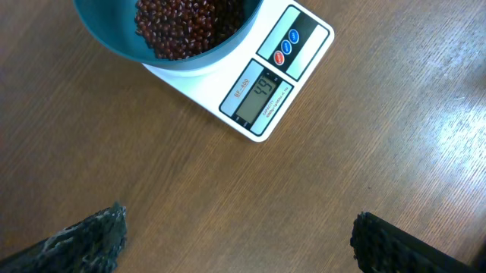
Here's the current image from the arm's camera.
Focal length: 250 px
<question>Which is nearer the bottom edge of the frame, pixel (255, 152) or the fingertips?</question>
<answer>The fingertips.</answer>
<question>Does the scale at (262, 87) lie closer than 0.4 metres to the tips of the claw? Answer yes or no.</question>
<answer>Yes.</answer>
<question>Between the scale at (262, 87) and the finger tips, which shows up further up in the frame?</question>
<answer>The scale at (262, 87).</answer>
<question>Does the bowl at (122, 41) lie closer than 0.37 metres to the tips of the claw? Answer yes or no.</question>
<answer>Yes.</answer>
